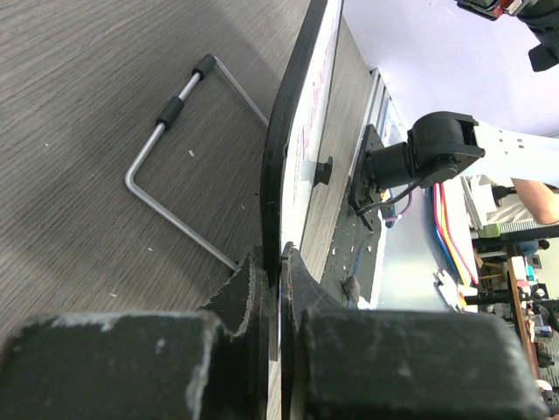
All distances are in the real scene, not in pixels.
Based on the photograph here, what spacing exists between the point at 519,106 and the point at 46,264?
86.5cm

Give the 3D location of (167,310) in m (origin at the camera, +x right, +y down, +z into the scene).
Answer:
(-0.069, 0.060, 0.208)

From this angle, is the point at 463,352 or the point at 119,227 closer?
the point at 463,352

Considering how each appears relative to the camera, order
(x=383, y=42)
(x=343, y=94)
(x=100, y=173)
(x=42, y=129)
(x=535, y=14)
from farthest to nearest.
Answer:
1. (x=383, y=42)
2. (x=343, y=94)
3. (x=535, y=14)
4. (x=100, y=173)
5. (x=42, y=129)

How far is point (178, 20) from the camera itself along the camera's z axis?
274mm

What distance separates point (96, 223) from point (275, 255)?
0.407ft

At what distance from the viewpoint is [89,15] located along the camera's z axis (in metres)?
0.211

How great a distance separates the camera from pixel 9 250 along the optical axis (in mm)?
153

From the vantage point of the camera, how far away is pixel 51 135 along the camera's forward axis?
0.178 metres

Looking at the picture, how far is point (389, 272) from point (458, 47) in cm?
46.8

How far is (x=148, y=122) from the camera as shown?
0.749 feet

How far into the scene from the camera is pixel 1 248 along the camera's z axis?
0.494ft

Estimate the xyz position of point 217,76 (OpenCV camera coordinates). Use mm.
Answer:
(-55, -118, 298)

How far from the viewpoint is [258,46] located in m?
0.363

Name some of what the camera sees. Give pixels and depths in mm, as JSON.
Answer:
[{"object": "bent metal rod", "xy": [146, 150], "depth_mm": 220}]

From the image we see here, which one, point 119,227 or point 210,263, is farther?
point 210,263

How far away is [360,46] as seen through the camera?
696 millimetres

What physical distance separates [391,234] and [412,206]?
6.95 inches
